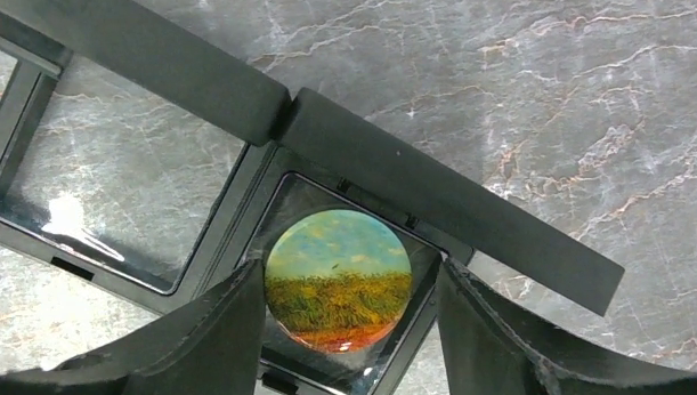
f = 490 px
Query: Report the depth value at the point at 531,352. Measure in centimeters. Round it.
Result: 8 cm.
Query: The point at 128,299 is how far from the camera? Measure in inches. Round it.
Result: 6 in.
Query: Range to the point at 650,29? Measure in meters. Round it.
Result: 0.16 m.
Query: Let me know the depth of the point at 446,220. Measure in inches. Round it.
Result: 3 in.
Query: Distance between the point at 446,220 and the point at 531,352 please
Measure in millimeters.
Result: 25 mm.
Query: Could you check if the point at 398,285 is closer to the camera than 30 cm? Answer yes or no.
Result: Yes.
